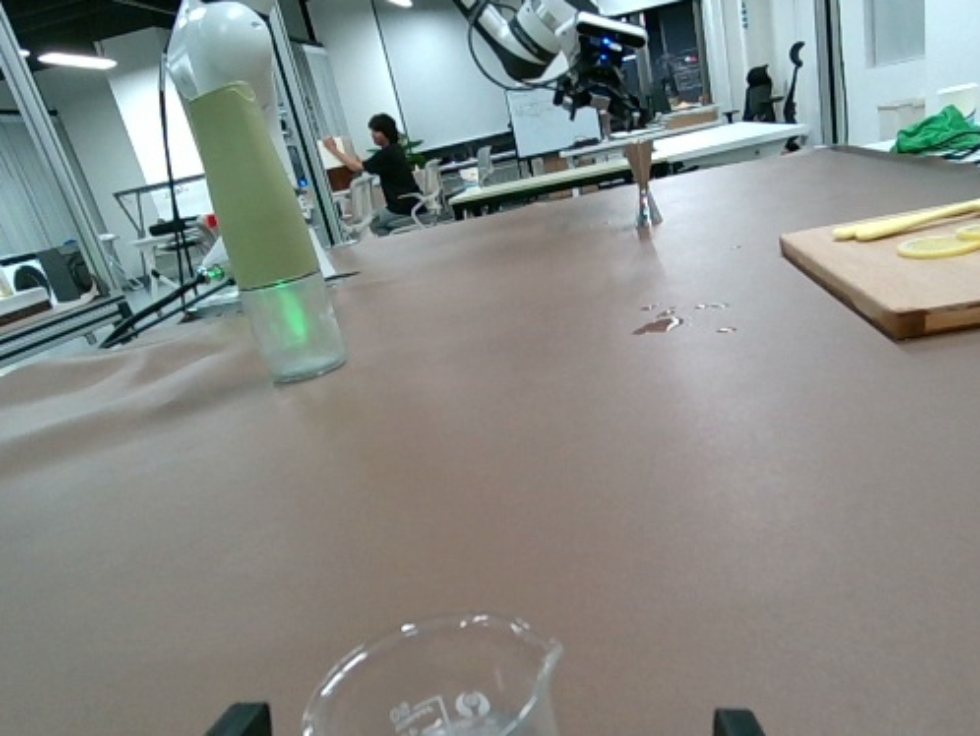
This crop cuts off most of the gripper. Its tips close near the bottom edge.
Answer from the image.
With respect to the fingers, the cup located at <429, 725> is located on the left.
